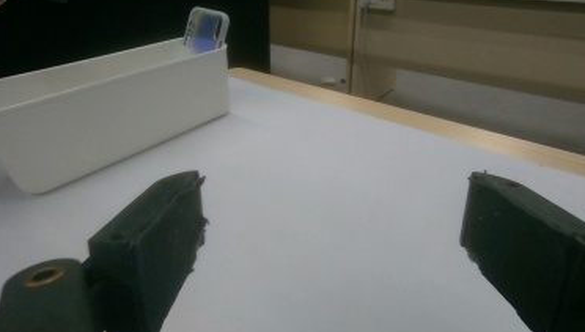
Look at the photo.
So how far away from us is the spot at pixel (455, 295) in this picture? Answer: Somewhere near 235 millimeters.
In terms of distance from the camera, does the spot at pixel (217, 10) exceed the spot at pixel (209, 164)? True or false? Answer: true
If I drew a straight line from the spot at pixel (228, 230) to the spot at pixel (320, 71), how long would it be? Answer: Looks like 2548 millimeters.
